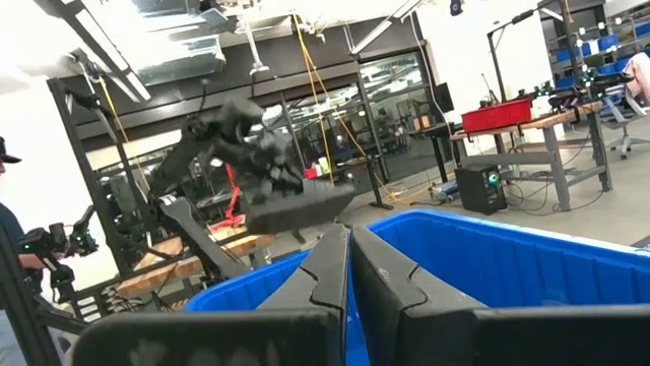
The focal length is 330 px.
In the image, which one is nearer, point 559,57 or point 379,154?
point 559,57

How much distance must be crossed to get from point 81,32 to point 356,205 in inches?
157.92

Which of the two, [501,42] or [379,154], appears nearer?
[501,42]

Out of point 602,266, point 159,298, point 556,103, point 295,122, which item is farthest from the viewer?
point 295,122

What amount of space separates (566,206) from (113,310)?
3504mm

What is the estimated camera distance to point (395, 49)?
209.56 inches

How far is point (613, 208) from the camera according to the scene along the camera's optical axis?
2679 mm

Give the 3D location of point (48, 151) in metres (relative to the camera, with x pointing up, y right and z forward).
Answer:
(0.230, -2.146, 2.552)

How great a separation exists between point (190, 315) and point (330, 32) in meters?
5.59

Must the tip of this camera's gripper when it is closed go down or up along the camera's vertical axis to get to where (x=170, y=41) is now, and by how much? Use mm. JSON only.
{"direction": "up", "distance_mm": 1570}

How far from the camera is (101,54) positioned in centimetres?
258.0

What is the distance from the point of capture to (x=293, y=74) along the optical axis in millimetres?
5013

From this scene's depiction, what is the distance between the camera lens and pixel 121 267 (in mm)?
1845

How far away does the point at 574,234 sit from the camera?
2.48 metres

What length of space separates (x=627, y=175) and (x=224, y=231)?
3864mm

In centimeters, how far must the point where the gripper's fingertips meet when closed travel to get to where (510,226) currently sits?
39.1

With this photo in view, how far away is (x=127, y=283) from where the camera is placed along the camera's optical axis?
5.306 ft

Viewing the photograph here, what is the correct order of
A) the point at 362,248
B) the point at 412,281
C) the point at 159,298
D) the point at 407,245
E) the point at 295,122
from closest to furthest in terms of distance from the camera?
the point at 412,281 → the point at 362,248 → the point at 407,245 → the point at 159,298 → the point at 295,122

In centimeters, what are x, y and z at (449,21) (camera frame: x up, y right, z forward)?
(243.1, 191.9, 500.7)

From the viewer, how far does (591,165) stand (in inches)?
126.79

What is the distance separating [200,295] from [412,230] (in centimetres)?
38.4

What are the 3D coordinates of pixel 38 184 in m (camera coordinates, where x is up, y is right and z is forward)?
(-0.023, -2.232, 2.560)

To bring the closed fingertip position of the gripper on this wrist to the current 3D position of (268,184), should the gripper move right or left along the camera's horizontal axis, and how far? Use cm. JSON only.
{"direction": "left", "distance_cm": 11.5}

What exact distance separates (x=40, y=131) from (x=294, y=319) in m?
3.36

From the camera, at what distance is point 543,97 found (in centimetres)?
320.6

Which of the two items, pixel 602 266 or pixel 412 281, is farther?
pixel 602 266

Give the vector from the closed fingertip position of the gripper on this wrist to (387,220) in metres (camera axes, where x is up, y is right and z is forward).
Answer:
(-0.054, 0.110, 0.516)
